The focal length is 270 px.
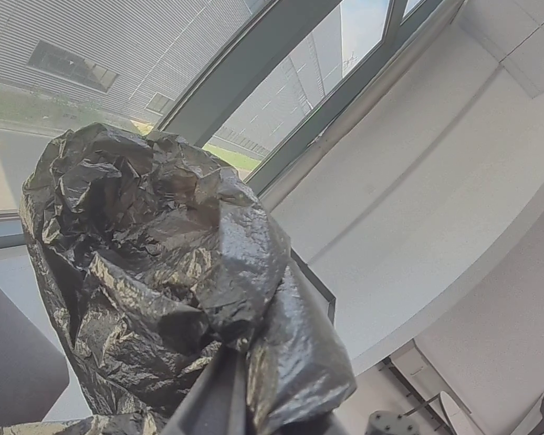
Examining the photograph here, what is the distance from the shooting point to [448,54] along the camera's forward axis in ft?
6.906

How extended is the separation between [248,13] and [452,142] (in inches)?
87.06

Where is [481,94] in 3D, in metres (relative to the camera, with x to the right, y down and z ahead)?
(1.997, -1.095, 2.043)

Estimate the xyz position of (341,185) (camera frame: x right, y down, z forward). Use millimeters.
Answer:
(645, -289, 2495)

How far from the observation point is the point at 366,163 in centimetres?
241.6

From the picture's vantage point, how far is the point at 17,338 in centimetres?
25.0

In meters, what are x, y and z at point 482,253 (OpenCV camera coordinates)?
(1.076, 0.200, 1.209)

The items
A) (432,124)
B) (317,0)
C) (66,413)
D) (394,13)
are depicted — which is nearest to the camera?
(66,413)

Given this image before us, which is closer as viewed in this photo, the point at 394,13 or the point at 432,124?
the point at 394,13

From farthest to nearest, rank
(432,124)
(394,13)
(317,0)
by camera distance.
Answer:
(432,124)
(394,13)
(317,0)

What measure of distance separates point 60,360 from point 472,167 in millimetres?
2837

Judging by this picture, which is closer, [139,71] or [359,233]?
[139,71]

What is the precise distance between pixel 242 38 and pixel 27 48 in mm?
679

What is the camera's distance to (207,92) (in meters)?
0.877

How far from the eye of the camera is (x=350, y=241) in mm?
2528

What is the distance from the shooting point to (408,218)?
2337 mm

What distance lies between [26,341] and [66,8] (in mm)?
623

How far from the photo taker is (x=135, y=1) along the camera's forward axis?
0.475 m

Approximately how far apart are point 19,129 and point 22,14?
0.304 m

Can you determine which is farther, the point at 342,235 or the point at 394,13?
the point at 342,235

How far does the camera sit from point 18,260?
664mm

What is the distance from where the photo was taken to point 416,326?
1356 mm

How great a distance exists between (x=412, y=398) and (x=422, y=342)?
0.675 m
